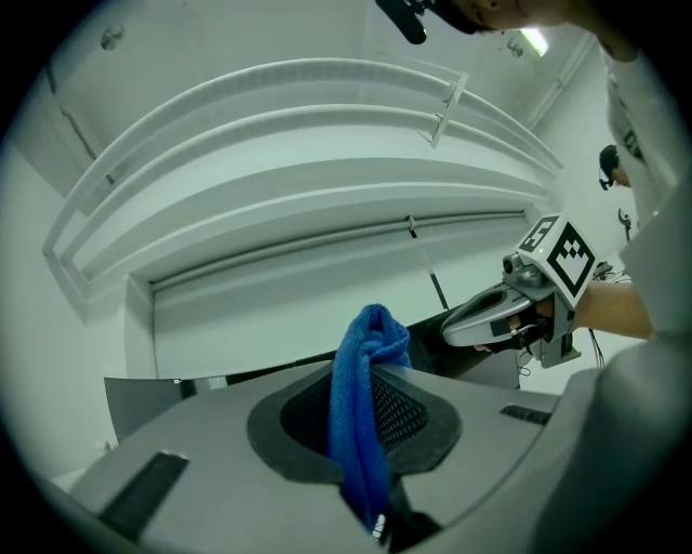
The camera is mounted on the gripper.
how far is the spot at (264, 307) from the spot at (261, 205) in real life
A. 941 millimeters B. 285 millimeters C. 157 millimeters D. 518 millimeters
D
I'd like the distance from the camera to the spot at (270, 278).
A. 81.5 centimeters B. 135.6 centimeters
A
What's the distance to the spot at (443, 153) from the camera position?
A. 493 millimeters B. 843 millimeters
B
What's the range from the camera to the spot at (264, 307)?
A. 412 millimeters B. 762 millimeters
B
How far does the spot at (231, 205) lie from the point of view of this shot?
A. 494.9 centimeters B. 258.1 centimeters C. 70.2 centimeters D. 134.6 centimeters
C
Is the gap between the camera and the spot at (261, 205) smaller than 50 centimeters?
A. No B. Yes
A
